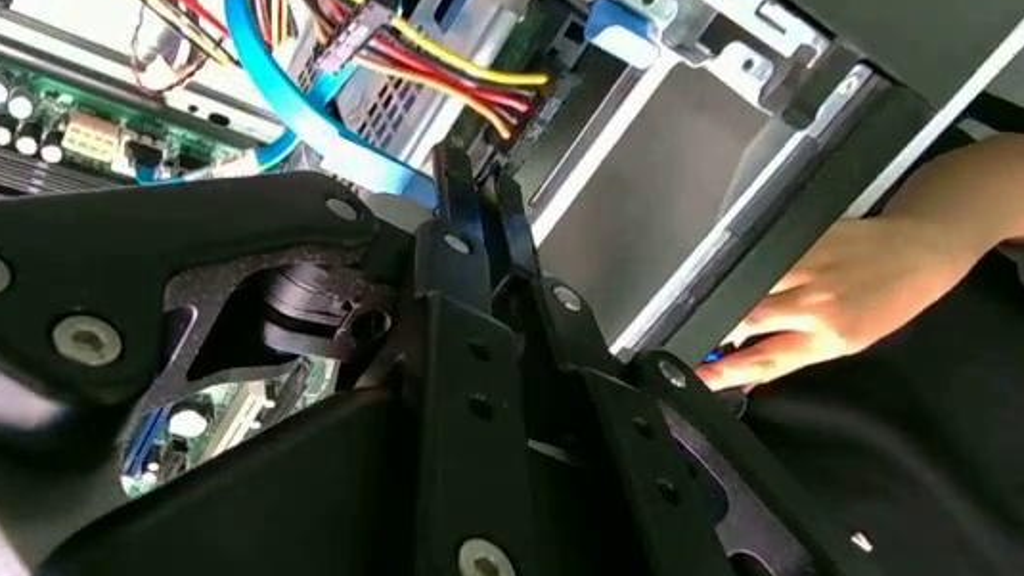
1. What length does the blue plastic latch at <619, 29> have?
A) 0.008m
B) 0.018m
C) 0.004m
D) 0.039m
B
